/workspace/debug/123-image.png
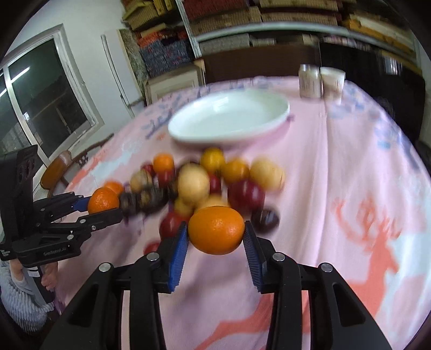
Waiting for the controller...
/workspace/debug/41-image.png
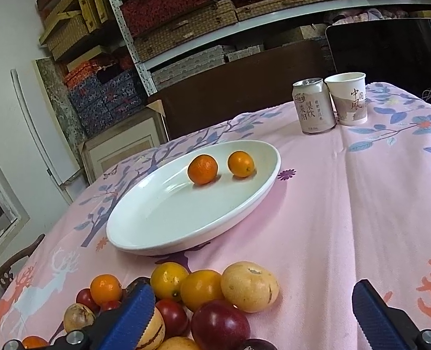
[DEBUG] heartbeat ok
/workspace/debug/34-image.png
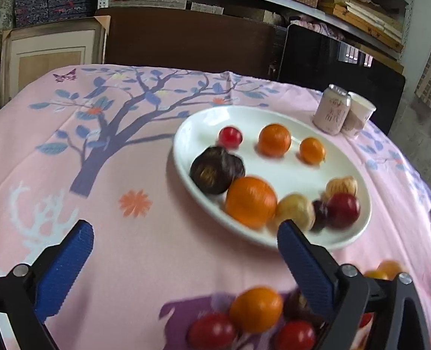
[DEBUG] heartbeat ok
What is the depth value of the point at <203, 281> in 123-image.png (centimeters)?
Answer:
14.0 cm.
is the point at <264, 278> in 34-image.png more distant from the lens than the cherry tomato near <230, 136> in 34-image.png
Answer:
No.
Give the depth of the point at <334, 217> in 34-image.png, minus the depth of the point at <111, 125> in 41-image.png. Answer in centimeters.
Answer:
-127.2 cm.
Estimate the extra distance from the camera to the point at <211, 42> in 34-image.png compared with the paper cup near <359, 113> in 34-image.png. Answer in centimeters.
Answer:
57.3 cm.
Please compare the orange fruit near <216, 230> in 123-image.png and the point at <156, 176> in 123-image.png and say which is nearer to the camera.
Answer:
The orange fruit near <216, 230> in 123-image.png.
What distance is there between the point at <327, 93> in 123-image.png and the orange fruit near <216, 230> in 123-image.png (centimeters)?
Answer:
45.1 cm.
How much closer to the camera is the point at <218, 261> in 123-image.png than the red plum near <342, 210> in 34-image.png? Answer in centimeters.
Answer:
6.0 cm.
